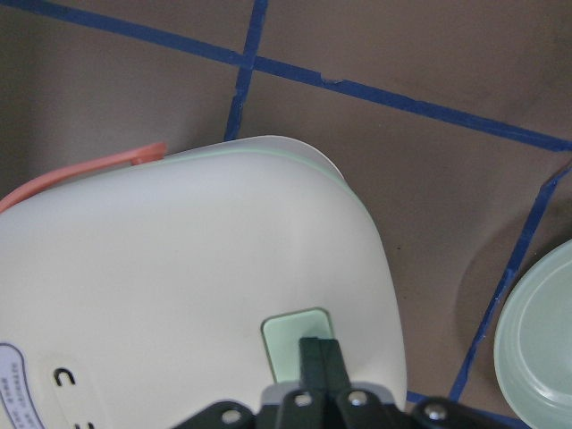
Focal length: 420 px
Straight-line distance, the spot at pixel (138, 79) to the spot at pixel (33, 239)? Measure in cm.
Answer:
Around 20.2 cm.
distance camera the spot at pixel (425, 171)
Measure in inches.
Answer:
The camera is 12.6 in from the spot at pixel (425, 171).
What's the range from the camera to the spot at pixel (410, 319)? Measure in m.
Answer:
The spot at pixel (410, 319) sits about 0.352 m away.
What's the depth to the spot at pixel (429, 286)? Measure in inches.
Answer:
That's 13.5 in.
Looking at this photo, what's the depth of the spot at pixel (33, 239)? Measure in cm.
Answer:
I'd estimate 14.7 cm.
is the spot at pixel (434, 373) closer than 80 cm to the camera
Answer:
yes
